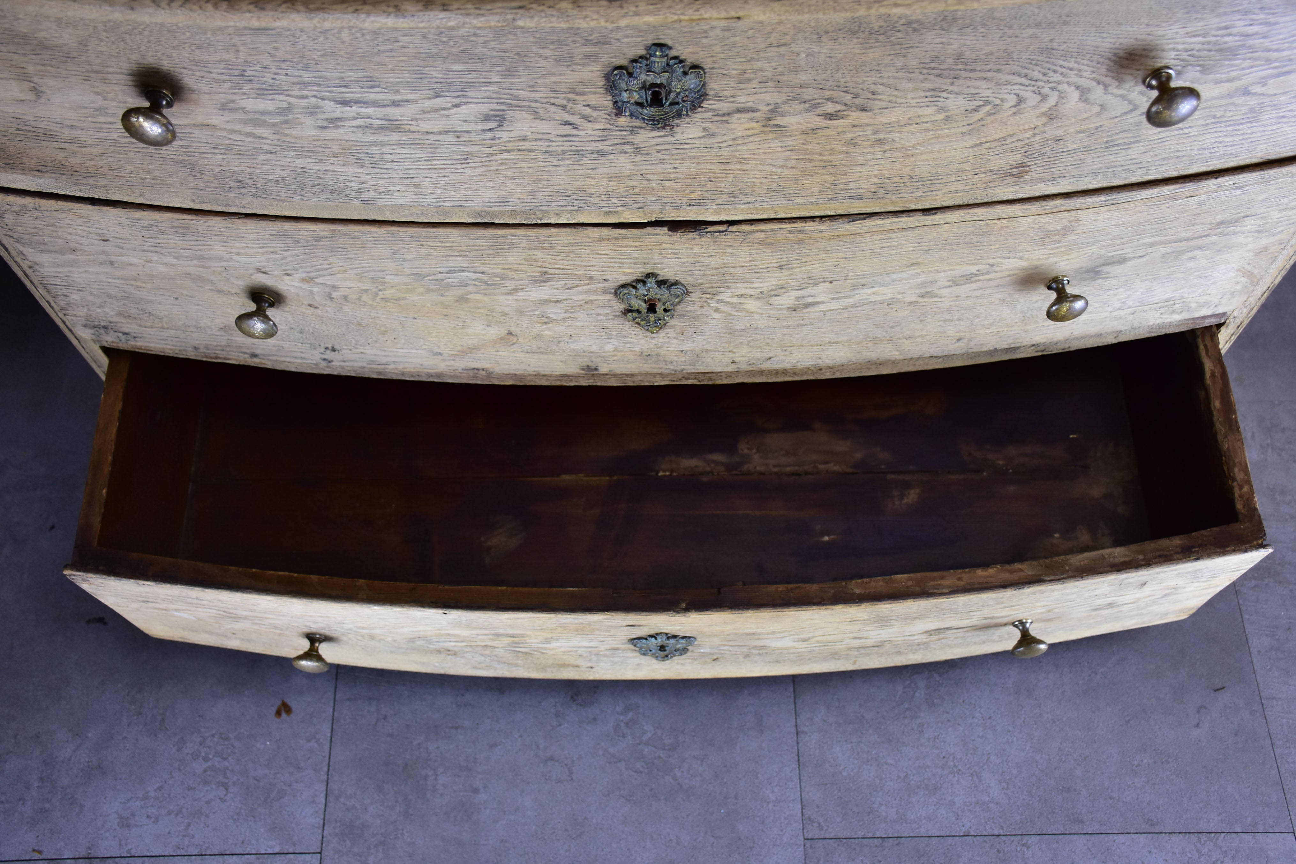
- What width must the gripper clear to close on the decorative metal lock plate @ column 657, row 87?
[1] 7.0cm
[2] 10.1cm
[3] 14.6cm
- [1] 7.0cm
